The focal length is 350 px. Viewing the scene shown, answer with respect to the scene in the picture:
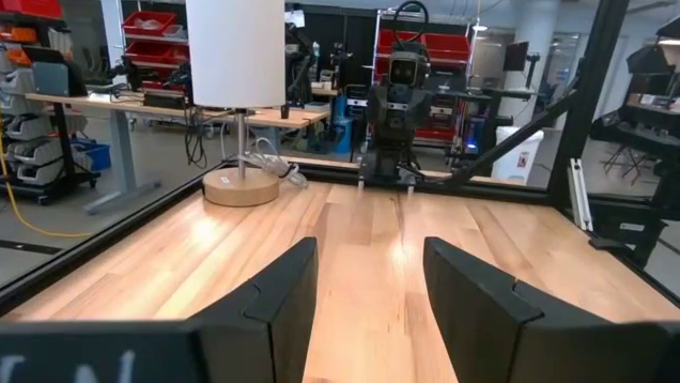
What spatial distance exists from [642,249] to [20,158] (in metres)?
3.293

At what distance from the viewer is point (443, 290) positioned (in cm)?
9.0

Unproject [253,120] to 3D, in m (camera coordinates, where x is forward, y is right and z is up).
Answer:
(1.916, -0.475, 0.392)

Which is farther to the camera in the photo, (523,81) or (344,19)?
(344,19)

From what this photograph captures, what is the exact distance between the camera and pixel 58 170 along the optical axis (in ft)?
8.428

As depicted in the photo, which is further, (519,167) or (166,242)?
(519,167)

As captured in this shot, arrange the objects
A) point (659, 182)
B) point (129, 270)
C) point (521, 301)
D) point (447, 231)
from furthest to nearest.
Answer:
point (659, 182)
point (447, 231)
point (129, 270)
point (521, 301)

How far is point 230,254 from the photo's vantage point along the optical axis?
464 mm

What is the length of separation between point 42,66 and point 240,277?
8.421 ft

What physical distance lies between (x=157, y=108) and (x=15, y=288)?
195.7cm

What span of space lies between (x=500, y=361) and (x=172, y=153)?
166.93 inches

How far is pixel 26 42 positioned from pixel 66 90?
1.352ft

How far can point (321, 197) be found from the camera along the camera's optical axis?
684mm

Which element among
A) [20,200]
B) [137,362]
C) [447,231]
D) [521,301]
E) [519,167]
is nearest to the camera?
[137,362]

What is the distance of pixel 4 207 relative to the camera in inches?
94.38

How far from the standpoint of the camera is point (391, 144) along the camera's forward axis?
74.2 cm

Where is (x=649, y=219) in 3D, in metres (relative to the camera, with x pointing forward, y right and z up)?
(0.710, 0.645, -0.059)

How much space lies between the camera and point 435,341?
13.33 inches

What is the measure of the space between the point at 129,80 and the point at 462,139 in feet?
11.872

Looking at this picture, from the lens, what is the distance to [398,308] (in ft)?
1.254

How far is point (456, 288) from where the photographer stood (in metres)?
0.082

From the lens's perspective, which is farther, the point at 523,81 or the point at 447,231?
the point at 523,81

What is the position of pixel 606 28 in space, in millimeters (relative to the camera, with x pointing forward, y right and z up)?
(615, 479, 293)
